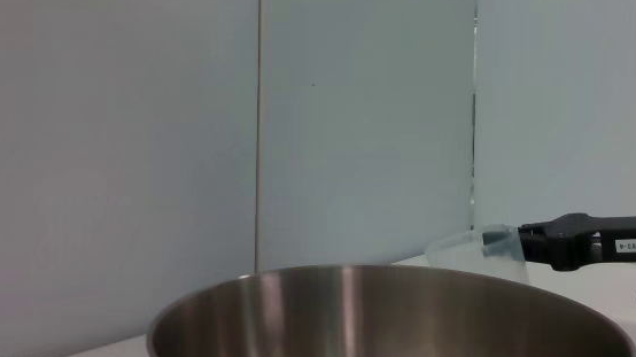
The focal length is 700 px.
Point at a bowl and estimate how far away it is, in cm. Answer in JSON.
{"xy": [385, 323], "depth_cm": 42.3}
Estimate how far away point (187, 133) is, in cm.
59.9
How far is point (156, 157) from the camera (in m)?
0.576
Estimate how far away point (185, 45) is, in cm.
59.4
